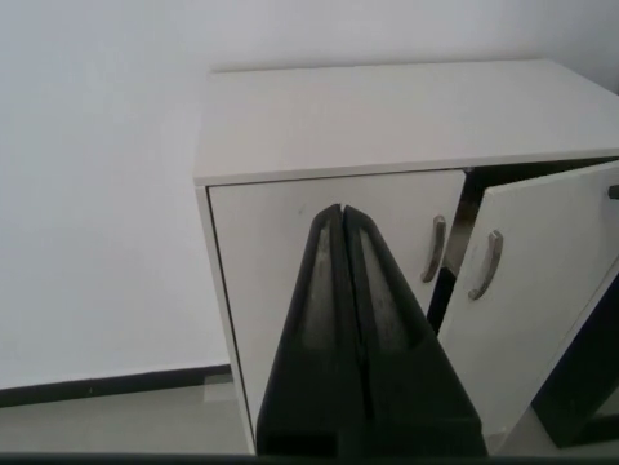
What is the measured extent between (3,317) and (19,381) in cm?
21.5

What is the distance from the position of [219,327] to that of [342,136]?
0.612 meters

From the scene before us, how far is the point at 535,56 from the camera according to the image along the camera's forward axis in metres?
0.629

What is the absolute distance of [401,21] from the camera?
1.878 feet

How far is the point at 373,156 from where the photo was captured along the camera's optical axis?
1.243ft

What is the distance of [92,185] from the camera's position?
2.138 ft

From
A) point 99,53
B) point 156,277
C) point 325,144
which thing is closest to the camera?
point 325,144

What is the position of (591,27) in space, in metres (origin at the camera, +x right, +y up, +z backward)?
(0.412, 0.299, -0.616)

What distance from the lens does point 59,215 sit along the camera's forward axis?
2.215 ft

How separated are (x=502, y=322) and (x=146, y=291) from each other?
2.028ft

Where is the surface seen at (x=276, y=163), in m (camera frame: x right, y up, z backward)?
(-0.029, 0.060, -0.367)

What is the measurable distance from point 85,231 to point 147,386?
0.453 metres

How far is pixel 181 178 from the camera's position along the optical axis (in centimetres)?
66.6

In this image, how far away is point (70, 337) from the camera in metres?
0.851

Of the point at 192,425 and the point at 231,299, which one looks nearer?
the point at 231,299

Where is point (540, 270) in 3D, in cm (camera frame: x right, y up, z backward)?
(27.1, -4.5, -49.2)

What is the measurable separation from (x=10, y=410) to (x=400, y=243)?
3.342 ft

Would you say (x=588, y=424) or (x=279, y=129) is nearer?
(x=279, y=129)

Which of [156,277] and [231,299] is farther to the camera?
[156,277]

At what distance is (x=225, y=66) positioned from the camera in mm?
574

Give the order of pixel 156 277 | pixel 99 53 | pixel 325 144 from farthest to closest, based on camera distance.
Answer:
pixel 156 277 → pixel 99 53 → pixel 325 144

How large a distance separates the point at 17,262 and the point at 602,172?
2.824 feet

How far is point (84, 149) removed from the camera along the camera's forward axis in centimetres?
61.6
